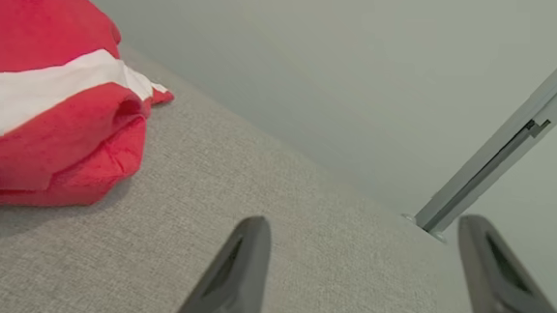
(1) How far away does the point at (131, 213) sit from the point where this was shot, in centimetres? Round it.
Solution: 27 centimetres
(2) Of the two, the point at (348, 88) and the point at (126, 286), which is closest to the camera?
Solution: The point at (126, 286)
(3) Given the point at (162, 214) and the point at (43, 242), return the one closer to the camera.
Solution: The point at (43, 242)
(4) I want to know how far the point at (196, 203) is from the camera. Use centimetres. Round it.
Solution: 31 centimetres
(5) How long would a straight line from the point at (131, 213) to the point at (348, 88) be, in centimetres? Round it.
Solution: 46 centimetres
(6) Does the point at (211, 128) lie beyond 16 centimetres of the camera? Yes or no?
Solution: Yes
